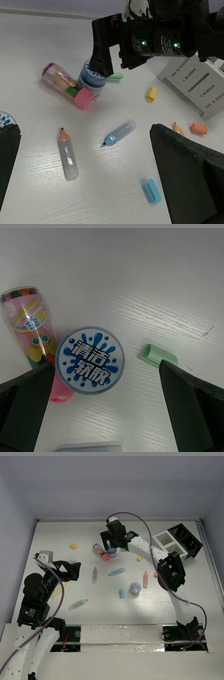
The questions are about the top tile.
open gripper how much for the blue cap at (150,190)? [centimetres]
about 3 centimetres
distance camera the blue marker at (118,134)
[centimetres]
about 48 centimetres
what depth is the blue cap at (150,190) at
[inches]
about 17 inches
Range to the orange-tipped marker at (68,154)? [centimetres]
about 42 centimetres
